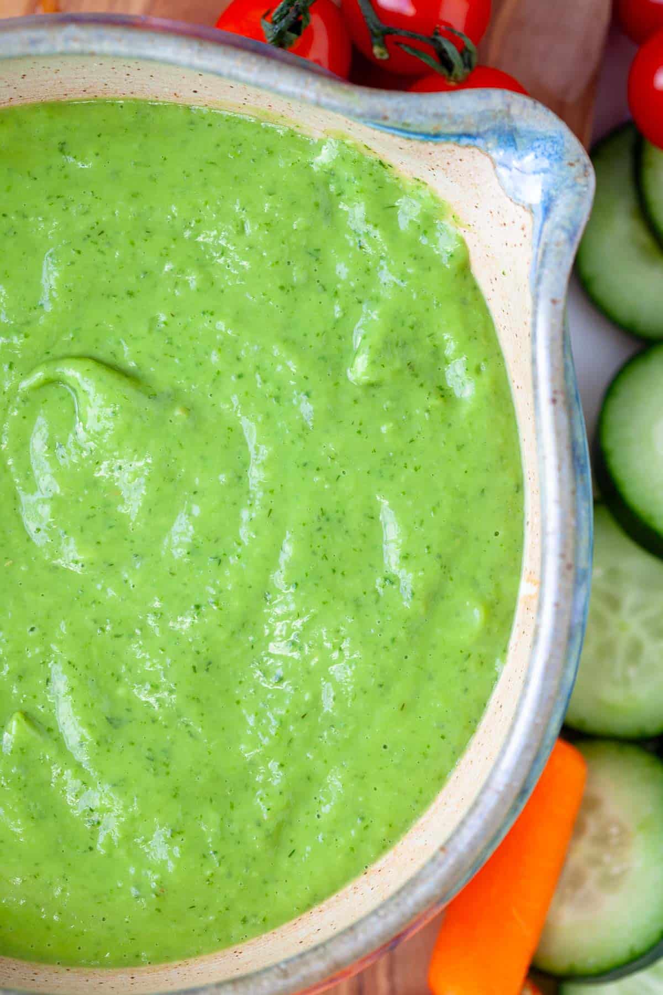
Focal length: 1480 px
Report the depth value at point (214,729). (in centimeters) No need to be exact.
28
How far off is point (36,316) from whoever took this picture in centimeters? No need to be exact.
27
How distant is the cherry tomato at pixel (470,83) from point (364,151) in centimeters? No need to be exact.
5
What distance is the cherry tomato at pixel (470,83) from the camera at in centimeters? No need to be exact.
31
Could you check if point (364,151) is closer to the camera than 60 centimeters?
Yes.
What's the distance from my viewpoint to point (135,780) in centimeters? No need to be exact.
28
Can you estimate how far point (36,316) is from point (214,729) in centimeters? No need to be exact.
8
